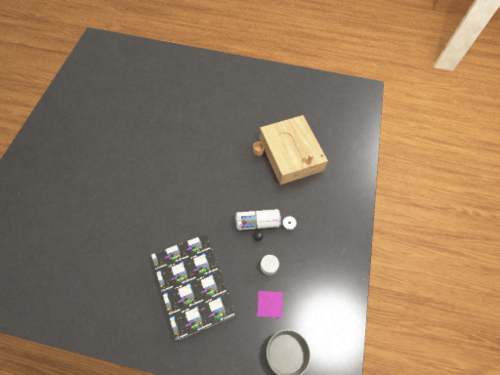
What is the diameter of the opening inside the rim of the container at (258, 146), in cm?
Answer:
3.4 cm
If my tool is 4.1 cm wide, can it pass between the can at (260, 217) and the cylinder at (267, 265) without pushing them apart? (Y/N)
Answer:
Y
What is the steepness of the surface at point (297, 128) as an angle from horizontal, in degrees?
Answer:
0°
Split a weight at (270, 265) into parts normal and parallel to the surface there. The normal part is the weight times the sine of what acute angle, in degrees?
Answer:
89°
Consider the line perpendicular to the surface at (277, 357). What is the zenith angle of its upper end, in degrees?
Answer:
0°
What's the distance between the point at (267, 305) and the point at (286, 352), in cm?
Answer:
12.8 cm
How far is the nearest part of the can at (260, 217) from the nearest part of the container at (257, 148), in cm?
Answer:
21.7 cm
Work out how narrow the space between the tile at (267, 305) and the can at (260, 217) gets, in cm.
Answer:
18.2 cm
